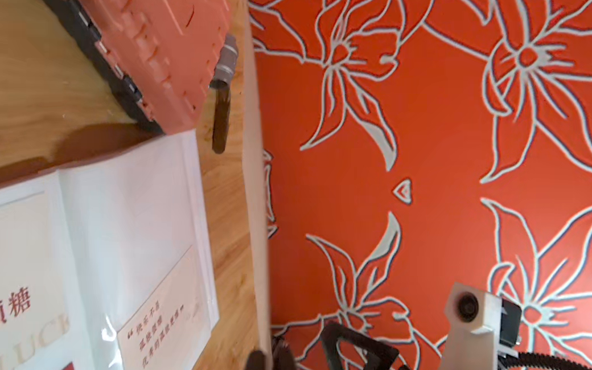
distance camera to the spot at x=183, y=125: 34.6 centimeters
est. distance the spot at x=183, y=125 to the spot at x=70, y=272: 14.7 centimeters
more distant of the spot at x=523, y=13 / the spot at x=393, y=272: the spot at x=393, y=272
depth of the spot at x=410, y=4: 65.2 centimeters
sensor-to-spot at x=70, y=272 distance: 26.4 centimeters
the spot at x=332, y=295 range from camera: 78.3 centimeters
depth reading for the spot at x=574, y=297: 67.9 centimeters
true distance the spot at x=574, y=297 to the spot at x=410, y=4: 52.8 centimeters
